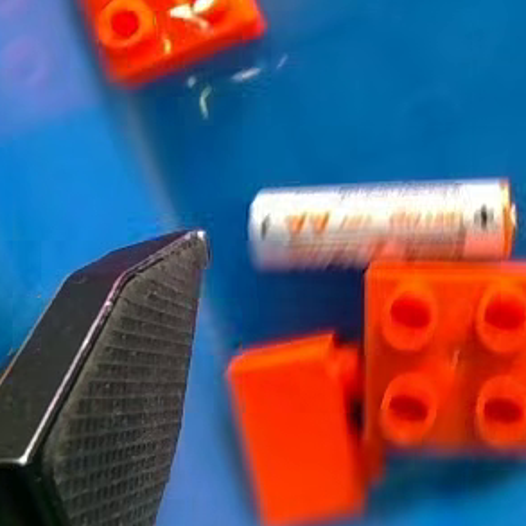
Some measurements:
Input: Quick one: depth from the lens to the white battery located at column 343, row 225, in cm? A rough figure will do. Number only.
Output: 12
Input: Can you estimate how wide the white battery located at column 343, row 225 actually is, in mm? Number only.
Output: 13
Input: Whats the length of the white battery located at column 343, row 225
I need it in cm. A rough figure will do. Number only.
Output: 5
